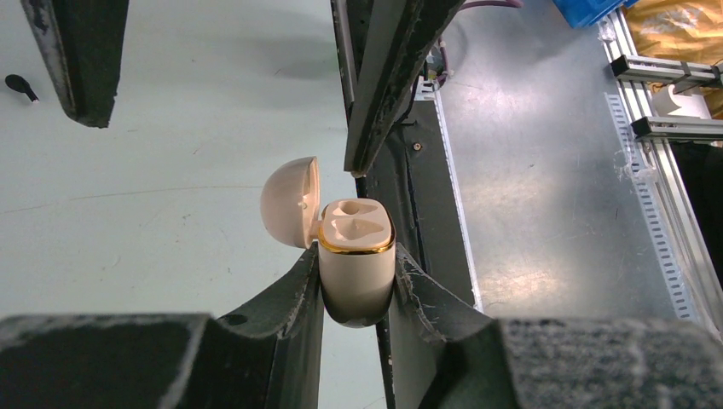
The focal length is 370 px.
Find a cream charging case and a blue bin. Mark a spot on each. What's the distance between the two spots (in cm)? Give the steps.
Cream charging case: pixel (352, 230), depth ≈ 10.3 cm
Blue bin: pixel (583, 19), depth ≈ 62.4 cm
Gap in the image plane ≈ 50.1 cm
Depth gap = 62.4 - 10.3 = 52.1 cm
Straight-line distance = √(gap in the image plane² + depth gap²) = √(50.1² + 52.1²) = 72.3 cm
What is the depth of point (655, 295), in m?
0.538
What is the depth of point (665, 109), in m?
0.664
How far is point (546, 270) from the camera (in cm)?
48.7
